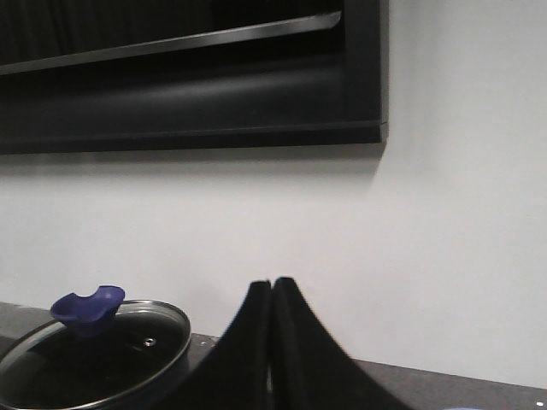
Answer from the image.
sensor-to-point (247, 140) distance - 19.5 inches
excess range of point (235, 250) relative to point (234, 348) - 21.0 inches
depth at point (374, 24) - 15.8 inches
